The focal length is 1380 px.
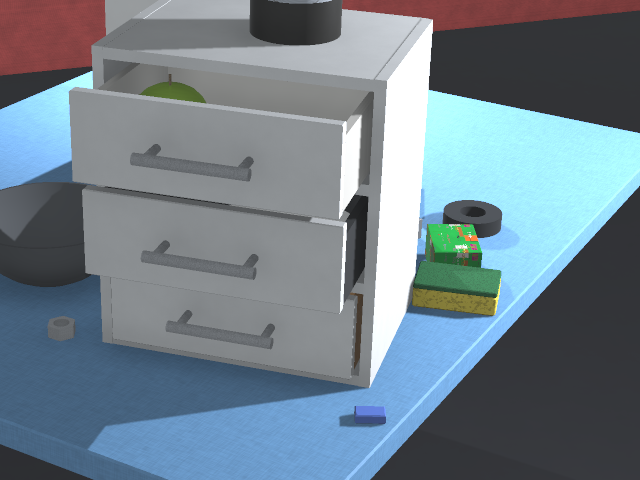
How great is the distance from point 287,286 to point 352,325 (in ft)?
0.314

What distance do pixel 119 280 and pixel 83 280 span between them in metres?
0.183

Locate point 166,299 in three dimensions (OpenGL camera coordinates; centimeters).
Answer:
(-14.9, -5.8, -133.9)

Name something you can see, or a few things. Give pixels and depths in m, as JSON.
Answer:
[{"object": "box", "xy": [453, 245], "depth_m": 1.538}]

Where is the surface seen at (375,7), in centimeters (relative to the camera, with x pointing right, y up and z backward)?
(20.6, 86.2, -511.3)

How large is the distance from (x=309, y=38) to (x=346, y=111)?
0.325 feet

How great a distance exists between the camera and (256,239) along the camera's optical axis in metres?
1.220

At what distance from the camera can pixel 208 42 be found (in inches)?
50.59

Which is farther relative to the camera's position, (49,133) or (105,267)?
(49,133)

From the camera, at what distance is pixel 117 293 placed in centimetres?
135.2

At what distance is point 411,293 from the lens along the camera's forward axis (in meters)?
1.494

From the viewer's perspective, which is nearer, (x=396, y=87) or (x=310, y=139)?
(x=310, y=139)

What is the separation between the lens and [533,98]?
180.74 inches

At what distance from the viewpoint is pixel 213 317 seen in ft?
4.374

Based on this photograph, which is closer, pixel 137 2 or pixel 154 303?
pixel 154 303

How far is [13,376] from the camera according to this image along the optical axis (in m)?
1.329

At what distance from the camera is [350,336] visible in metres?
1.300

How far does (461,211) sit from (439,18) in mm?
3663
